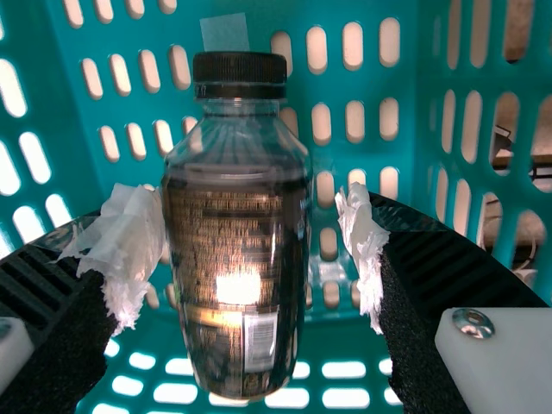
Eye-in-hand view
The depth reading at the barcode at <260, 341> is 0.153 m.
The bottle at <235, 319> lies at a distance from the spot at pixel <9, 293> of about 0.088 m.
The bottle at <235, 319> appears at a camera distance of 0.149 m.
